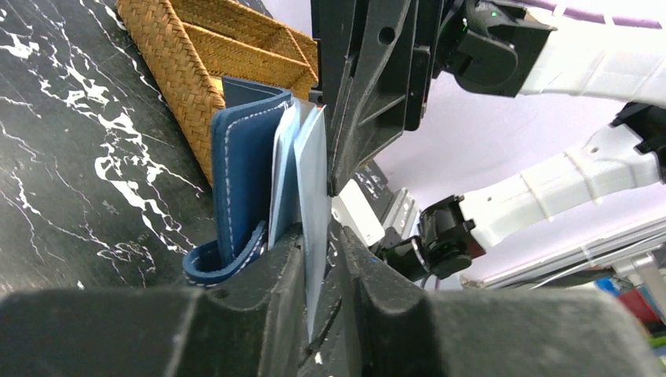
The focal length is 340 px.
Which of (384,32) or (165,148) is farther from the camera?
(165,148)

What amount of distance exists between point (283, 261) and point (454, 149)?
2.224 ft

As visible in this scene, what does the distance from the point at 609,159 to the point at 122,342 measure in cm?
45.7

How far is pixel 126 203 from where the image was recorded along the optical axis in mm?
258

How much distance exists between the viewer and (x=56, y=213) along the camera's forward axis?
218 millimetres

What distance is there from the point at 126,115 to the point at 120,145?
3.5 cm

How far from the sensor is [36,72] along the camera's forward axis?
0.836ft

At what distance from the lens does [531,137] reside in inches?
25.64

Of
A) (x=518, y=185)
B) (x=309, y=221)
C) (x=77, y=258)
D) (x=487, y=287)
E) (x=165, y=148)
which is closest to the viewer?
(x=309, y=221)

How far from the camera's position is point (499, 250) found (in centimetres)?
73.8

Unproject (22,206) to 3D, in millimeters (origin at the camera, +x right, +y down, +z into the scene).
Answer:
(-187, 9, 206)

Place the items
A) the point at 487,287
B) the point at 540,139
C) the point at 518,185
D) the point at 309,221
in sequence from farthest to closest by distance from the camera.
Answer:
the point at 487,287 → the point at 540,139 → the point at 518,185 → the point at 309,221

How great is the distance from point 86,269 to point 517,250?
0.765 metres

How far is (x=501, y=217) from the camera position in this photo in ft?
1.354

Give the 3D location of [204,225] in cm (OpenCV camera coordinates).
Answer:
(-11.0, 3.0, 30.5)

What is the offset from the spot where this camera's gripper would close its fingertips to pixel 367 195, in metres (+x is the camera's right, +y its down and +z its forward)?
(0.075, -0.010, 0.464)

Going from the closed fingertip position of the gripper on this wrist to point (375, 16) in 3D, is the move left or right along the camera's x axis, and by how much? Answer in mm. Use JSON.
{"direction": "right", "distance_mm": 26}

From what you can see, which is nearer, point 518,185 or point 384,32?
point 384,32

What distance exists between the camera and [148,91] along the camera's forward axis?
1.092ft

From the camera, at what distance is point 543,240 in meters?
0.702

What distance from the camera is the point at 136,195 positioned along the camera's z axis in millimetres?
268

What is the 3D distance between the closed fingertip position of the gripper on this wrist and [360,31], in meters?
0.105

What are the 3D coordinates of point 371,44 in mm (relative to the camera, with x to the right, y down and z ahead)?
(22, -73, 167)

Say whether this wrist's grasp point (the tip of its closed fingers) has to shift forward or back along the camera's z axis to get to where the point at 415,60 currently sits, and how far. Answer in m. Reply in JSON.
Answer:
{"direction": "forward", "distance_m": 0.044}

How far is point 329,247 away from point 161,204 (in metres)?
0.220

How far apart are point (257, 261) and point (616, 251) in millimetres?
786
